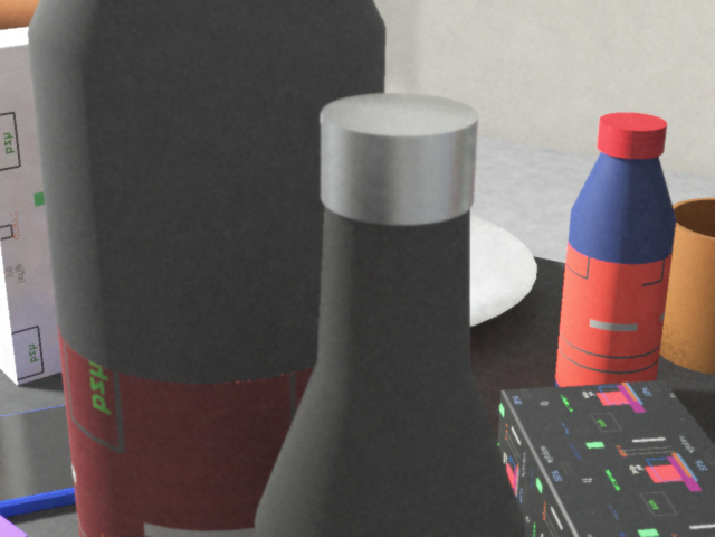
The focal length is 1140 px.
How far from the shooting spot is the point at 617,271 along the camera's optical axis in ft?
1.700

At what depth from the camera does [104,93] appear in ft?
0.825

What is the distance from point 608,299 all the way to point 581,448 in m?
0.145

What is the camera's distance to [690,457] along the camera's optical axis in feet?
1.274

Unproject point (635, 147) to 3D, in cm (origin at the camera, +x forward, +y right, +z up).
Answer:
(50.4, 12.3, 5.4)

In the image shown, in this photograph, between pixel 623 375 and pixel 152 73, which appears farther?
pixel 623 375

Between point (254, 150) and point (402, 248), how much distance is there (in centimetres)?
5.7

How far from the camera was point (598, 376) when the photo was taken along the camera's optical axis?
54.1cm

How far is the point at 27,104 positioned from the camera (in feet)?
1.778

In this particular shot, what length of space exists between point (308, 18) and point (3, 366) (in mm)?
399

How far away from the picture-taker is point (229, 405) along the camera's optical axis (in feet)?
0.913

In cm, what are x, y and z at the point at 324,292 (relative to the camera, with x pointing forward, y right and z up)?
(22.7, -0.7, -0.5)

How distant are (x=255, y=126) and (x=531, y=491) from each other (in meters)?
0.197

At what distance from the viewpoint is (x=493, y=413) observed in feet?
1.860

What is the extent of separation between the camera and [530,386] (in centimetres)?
59.2

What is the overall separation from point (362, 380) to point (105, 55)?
3.59 inches

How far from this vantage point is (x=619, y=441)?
0.397 m

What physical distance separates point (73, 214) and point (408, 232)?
97 mm

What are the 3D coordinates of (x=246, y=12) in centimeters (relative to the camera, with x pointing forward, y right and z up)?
(24.8, -2.4, 5.5)
